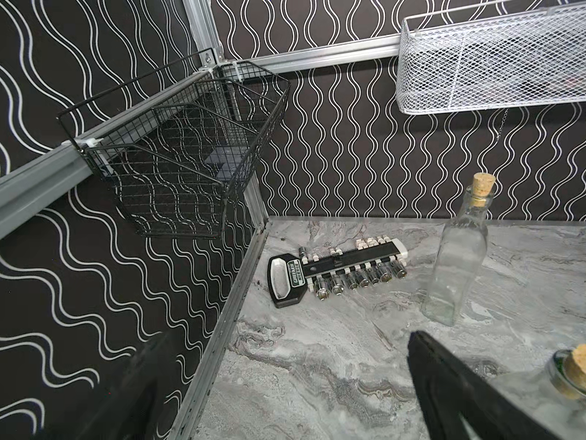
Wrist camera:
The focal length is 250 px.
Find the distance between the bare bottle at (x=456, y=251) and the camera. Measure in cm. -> 35.0 cm.
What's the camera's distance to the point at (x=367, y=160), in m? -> Around 0.616 m.
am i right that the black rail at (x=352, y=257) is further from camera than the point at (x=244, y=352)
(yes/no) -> Yes.
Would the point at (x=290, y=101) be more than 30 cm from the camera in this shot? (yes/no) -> Yes.
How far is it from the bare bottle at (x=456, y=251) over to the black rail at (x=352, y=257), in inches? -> Roughly 9.6 in in a straight line.
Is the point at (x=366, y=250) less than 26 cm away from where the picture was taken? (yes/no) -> No.
